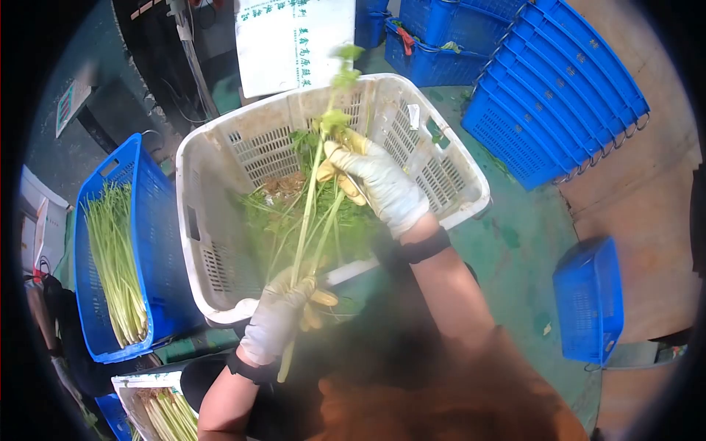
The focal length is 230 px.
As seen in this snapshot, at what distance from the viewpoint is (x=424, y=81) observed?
1.04 meters

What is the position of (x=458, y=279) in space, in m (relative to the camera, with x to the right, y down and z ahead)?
(0.114, 0.071, 0.255)

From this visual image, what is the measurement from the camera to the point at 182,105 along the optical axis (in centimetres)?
66.3

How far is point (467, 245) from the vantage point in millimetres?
842

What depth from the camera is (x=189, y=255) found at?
33.7 cm

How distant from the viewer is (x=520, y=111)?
0.72 metres

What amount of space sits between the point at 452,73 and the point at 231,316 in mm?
1529

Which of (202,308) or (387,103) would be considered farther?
(387,103)

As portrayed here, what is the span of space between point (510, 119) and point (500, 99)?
10.2cm

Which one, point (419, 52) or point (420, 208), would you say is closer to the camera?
point (420, 208)

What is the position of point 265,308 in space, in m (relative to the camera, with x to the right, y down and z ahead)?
(-0.123, 0.107, 0.244)

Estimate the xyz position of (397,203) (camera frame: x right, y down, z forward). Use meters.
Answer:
(0.034, -0.020, 0.245)

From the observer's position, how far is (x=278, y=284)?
0.27 meters

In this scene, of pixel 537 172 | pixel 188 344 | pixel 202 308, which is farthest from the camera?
pixel 537 172

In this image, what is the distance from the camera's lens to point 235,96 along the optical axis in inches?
37.26

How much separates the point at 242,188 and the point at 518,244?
116.2 cm

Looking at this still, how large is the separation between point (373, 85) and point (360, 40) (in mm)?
743

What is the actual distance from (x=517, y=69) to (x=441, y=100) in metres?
0.53

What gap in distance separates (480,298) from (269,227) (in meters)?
0.67

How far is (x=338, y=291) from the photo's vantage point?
706 millimetres

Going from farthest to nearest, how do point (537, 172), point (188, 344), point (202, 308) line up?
point (537, 172), point (188, 344), point (202, 308)

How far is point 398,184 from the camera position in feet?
0.78
